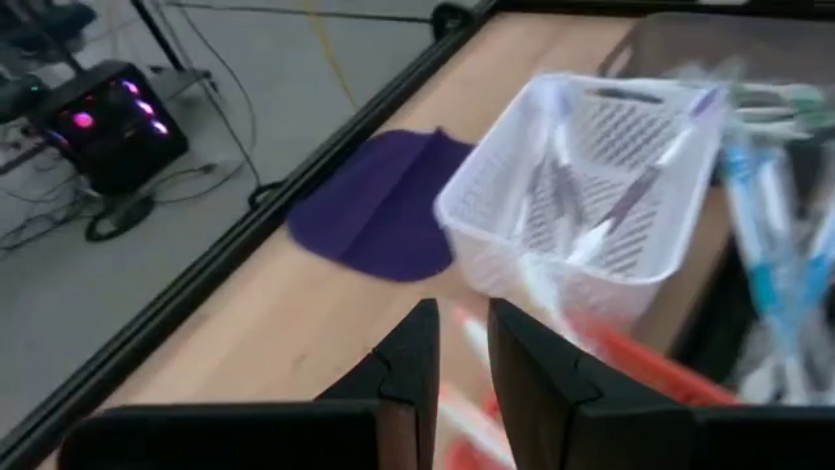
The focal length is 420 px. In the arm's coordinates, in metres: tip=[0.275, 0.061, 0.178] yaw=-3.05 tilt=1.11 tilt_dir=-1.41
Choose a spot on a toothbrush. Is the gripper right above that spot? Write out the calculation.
Toothbrush: at (474, 423)
Going straight down, the gripper lands at: (480, 460)
Gap right in the picture ≈ -0.001 m
Gap up in the picture ≈ 0.015 m
Picture right, in the arm's axes = (cos(yaw), sin(yaw)) = (cos(-3.05), sin(-3.05)) = (-0.996, -0.091)
Picture up, in the arm's axes = (-sin(yaw), cos(yaw)) = (0.091, -0.996)
Move = gap right × picture right + gap up × picture up = -0.001 × (-0.996, -0.091) + 0.015 × (0.091, -0.996) = (0.002, -0.015) m
New position = tip + move = (0.275, 0.061) + (0.002, -0.015) = (0.277, 0.046) m
Length of the move = √(0.002² + (-0.015)²) = 0.015 m
Lined up (within 0.02 m)? 0.015 < 0.02, so yes
